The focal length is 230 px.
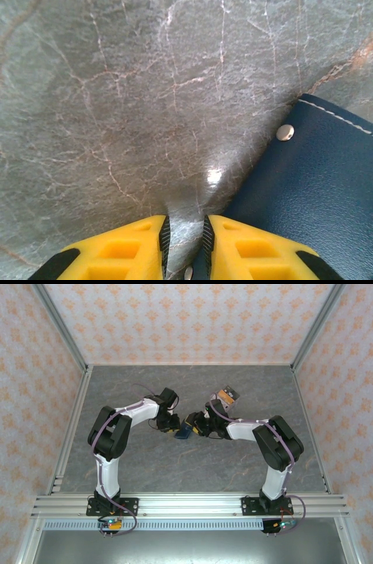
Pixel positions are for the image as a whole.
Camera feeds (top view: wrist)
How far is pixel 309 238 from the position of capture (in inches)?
3.33

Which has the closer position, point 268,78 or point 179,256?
point 268,78

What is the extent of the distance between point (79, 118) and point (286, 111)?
0.074 m

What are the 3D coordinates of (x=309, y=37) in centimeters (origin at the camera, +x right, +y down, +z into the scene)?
(4.4, -3.6, 7.9)

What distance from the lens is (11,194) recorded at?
0.070m

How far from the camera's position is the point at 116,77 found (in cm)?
6.6

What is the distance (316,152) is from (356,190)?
0.019 m

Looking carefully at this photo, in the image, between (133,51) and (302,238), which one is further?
(302,238)

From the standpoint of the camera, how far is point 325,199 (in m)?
0.084

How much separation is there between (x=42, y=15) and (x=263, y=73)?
2.64 inches

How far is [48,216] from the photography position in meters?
0.076

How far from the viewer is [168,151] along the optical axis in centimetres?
8.0

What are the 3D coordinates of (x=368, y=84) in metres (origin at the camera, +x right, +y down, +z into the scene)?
(0.078, -0.024, 0.096)

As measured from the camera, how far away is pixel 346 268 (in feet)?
0.263

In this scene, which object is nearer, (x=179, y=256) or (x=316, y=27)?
(x=316, y=27)

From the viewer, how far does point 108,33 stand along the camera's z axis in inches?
2.40

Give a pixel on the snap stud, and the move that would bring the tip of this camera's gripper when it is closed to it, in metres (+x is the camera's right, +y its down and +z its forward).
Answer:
(285, 132), offset (0.038, -0.038, -0.006)

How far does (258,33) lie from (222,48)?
13mm
